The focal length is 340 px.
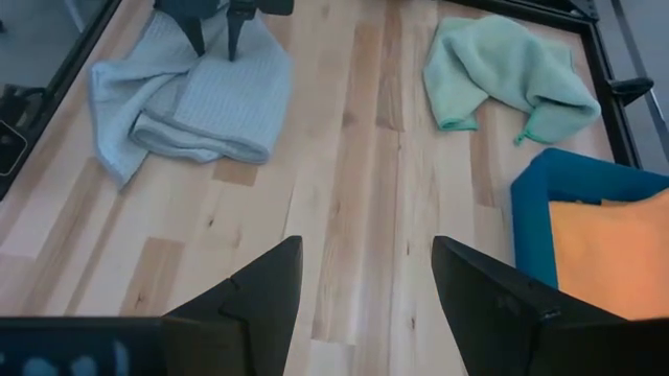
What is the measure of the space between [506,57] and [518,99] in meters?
0.06

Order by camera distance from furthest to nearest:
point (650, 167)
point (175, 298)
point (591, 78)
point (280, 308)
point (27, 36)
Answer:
point (591, 78), point (650, 167), point (27, 36), point (175, 298), point (280, 308)

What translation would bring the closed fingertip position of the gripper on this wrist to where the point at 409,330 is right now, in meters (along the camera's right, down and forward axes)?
(0.063, 0.124, 0.231)

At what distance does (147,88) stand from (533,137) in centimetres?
49.7

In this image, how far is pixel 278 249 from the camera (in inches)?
3.65

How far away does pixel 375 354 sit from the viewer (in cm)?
32.6

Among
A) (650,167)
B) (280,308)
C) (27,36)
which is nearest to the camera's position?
(280,308)

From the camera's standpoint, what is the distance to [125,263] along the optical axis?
32.1 cm

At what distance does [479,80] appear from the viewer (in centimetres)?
48.0

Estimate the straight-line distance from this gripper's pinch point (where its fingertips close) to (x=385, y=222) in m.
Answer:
0.28

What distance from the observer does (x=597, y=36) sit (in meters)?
0.57

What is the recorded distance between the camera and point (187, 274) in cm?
32.7

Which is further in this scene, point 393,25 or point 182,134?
point 393,25

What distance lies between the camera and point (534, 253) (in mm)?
355

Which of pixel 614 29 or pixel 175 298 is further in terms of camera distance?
pixel 614 29

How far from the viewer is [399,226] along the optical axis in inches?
15.21

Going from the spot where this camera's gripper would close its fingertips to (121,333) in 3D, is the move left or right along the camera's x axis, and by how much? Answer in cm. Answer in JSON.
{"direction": "left", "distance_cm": 3.3}

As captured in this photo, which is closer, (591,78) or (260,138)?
(260,138)

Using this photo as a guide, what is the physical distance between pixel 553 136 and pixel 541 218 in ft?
0.57

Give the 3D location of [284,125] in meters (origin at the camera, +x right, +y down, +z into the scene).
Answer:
(-0.063, -0.078, 0.415)

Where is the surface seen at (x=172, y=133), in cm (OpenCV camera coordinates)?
(-18.0, -6.2, 37.2)

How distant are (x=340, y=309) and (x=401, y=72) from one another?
33.7 centimetres

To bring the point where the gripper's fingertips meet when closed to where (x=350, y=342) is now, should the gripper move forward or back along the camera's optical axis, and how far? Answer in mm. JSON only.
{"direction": "forward", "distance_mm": 218}

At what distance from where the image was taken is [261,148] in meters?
0.38

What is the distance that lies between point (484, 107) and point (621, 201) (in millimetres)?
215

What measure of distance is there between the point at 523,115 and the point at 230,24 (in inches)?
16.36

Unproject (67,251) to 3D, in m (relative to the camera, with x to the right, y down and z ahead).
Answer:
(-0.255, 0.058, 0.318)
